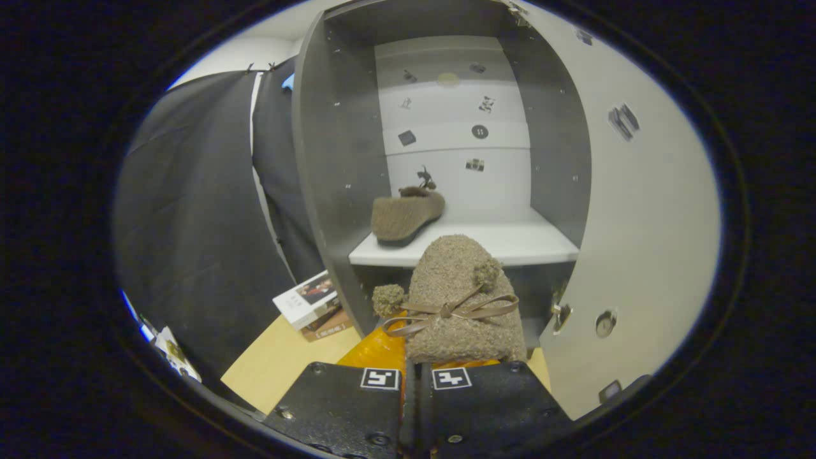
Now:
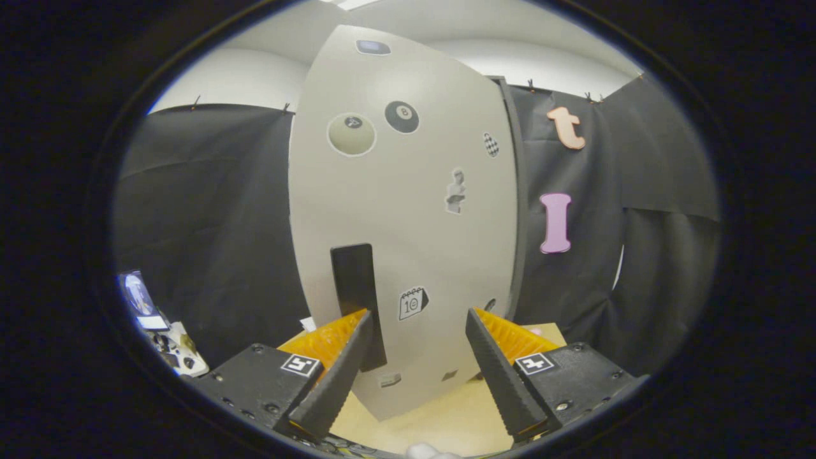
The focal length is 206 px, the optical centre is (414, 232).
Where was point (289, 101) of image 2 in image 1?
[255, 61]
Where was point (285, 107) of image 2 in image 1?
[249, 67]
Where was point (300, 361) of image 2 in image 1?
on the gripper
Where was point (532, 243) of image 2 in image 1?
hidden
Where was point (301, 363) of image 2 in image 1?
on the gripper
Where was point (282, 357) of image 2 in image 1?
on the gripper
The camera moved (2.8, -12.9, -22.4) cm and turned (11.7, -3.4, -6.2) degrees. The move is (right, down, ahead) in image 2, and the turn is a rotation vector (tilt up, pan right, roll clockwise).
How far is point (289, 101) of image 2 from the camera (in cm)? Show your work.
In image 1: (255, 61)
Lens distortion: too large to triangulate
Depth by eye ≈ 87.2 cm
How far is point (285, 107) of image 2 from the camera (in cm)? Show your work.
In image 1: (249, 67)
Lens distortion: too large to triangulate
Depth by eye ≈ 86.8 cm
